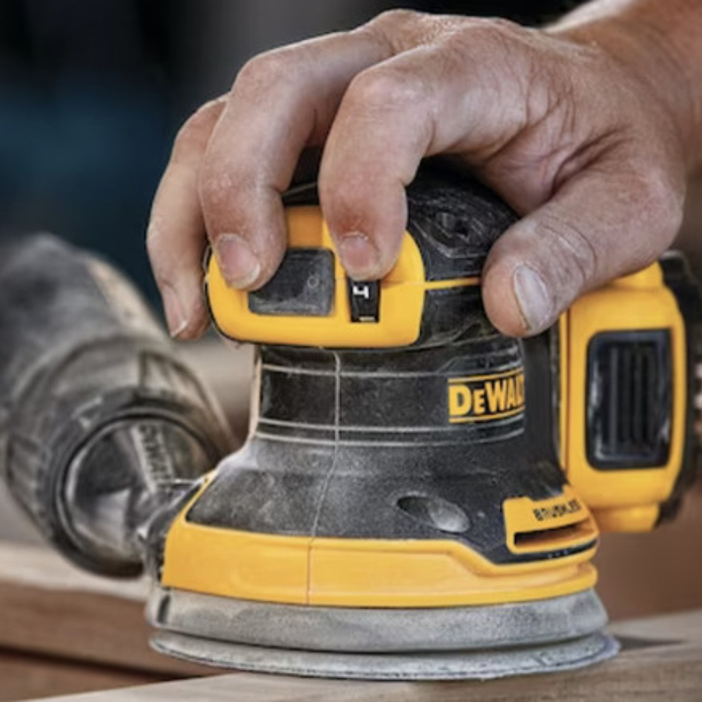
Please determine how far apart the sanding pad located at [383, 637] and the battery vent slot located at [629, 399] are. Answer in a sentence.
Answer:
Measured point to point, the sanding pad located at [383, 637] and the battery vent slot located at [629, 399] are 12.6 cm apart.
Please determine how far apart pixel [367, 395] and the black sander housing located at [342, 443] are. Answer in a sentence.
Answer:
Measured point to point, pixel [367, 395] and the black sander housing located at [342, 443] are 1.5 cm apart.
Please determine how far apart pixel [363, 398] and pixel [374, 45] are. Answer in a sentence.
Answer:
Measured point to point, pixel [363, 398] and pixel [374, 45] are 10.2 cm apart.
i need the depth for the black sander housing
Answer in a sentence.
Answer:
In camera coordinates, the black sander housing has a depth of 91.3 cm.
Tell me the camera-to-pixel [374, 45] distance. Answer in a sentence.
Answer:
From the viewpoint of this photo, pixel [374, 45] is 93.8 cm away.
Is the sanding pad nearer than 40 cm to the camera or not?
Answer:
Nope
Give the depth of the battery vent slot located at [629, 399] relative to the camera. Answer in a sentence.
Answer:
The camera is separated from the battery vent slot located at [629, 399] by 97.5 cm.
